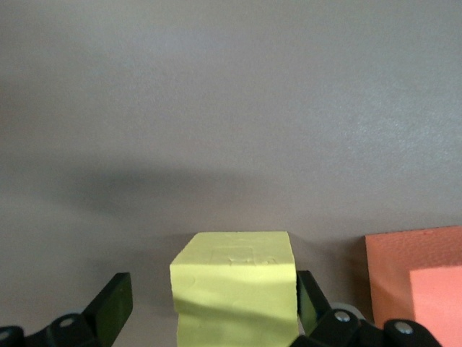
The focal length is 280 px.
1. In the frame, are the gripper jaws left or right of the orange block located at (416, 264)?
Left.
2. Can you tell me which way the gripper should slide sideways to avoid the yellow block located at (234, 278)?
Left.
